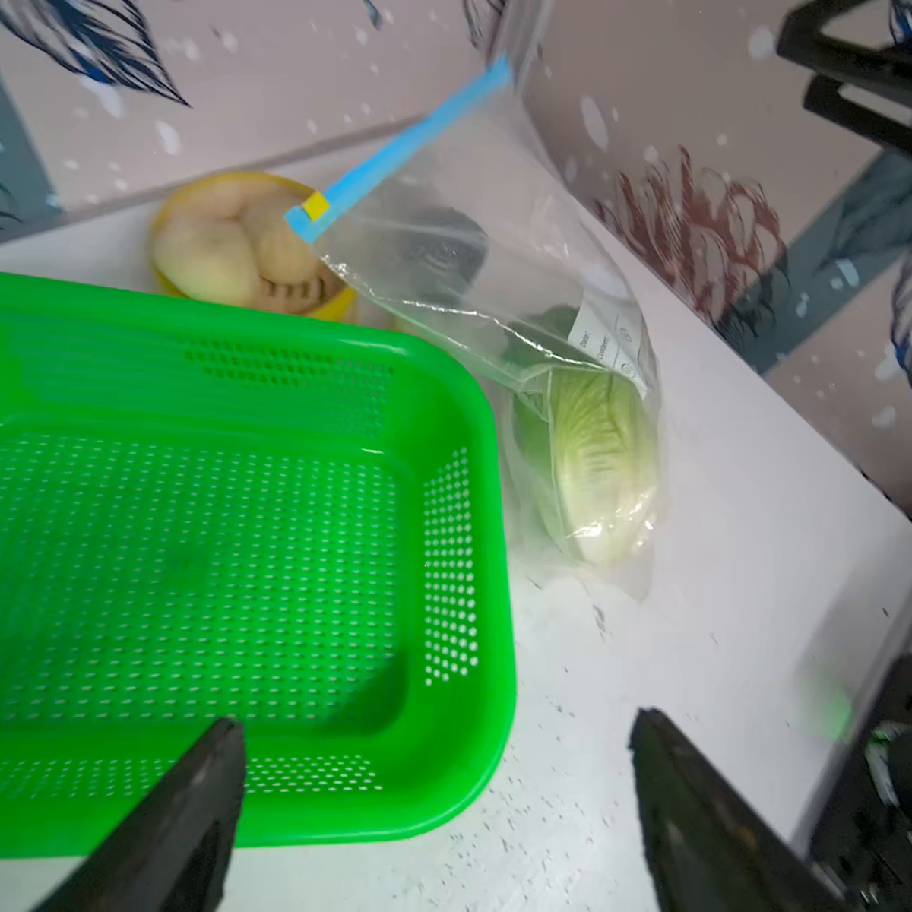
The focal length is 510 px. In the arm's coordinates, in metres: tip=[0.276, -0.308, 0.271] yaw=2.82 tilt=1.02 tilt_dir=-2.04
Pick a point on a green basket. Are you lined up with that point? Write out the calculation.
Green basket: pixel (81, 517)
Where the gripper would land if it went straight down: (333, 759)
Gap right in the image ≈ -0.177 m
Gap up in the image ≈ 0.131 m
Image right, in the arm's axes = (cos(yaw), sin(yaw)) = (cos(2.82), sin(2.82)) = (-0.949, 0.316)
Image up, in the arm's axes = (-sin(yaw), cos(yaw)) = (-0.316, -0.949)
Move = gap right · image right + gap up · image up = -0.177 · (-0.949, 0.316) + 0.131 · (-0.316, -0.949) = (0.127, -0.180) m
Target = tip + move = (0.276, -0.308) + (0.127, -0.180) = (0.403, -0.488) m
Length of the move = √(0.127² + (-0.180)²) = 0.220 m
Lined up (within 0.02 m)? 0.220 ≥ 0.02, so no
